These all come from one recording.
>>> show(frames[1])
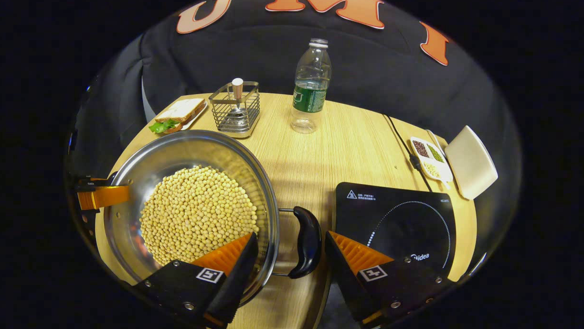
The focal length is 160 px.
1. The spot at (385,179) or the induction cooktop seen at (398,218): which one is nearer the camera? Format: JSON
{"estimate": "induction cooktop seen at (398,218)"}
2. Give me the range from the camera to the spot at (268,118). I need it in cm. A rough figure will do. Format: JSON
{"estimate_cm": 36}
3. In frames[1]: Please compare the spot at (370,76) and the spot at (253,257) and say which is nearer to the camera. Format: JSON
{"estimate": "spot at (253,257)"}
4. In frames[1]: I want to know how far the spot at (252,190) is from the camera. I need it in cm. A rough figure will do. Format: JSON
{"estimate_cm": 20}
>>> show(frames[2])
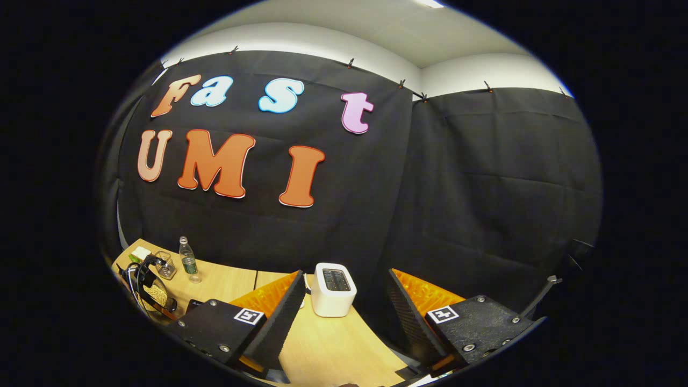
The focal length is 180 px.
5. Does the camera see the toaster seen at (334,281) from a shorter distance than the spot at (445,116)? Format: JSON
{"estimate": true}
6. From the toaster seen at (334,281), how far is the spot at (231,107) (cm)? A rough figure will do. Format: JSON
{"estimate_cm": 89}
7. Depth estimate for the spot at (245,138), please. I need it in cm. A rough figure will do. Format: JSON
{"estimate_cm": 57}
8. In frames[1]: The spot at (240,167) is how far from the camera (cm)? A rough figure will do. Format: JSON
{"estimate_cm": 20}
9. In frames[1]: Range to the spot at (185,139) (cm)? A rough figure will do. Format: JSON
{"estimate_cm": 18}
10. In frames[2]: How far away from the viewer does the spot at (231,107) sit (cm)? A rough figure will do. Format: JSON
{"estimate_cm": 52}
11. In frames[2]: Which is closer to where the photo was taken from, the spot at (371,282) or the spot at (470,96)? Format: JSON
{"estimate": "spot at (470,96)"}
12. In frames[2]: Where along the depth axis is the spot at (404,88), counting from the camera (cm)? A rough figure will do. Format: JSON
{"estimate_cm": 83}
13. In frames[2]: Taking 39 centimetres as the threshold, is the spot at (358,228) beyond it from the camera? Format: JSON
{"estimate": true}
